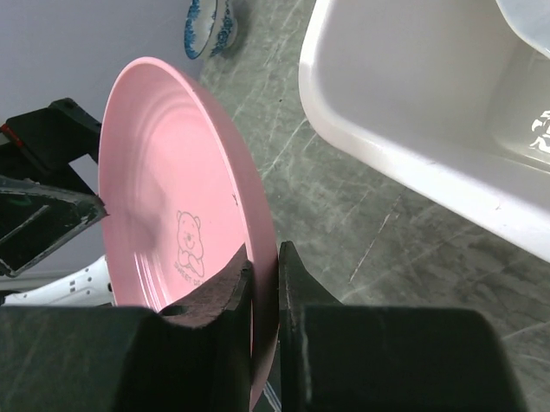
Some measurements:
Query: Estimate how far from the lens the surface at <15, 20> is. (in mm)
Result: About 513 mm.
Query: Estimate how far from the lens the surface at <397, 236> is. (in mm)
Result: About 302 mm.
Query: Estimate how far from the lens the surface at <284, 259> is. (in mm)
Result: About 114 mm.
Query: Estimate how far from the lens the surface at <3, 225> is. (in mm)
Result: About 224 mm.
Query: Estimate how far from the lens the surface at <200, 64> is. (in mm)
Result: About 669 mm.
